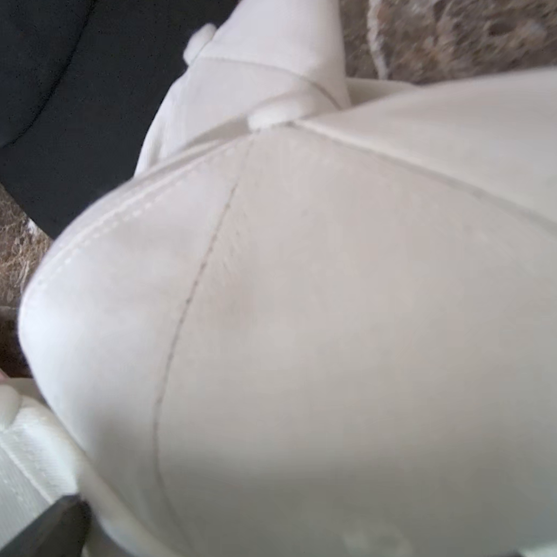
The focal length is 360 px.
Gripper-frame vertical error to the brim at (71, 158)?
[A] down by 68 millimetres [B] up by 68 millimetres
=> B
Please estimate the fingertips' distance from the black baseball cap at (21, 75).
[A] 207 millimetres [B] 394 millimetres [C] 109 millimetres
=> A
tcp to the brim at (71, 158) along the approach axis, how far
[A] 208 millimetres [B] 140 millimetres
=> B
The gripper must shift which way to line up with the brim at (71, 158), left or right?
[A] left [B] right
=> A
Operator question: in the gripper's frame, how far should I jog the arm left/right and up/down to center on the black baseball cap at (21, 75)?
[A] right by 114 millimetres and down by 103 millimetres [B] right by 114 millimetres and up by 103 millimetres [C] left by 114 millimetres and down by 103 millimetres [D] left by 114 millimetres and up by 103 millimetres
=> D
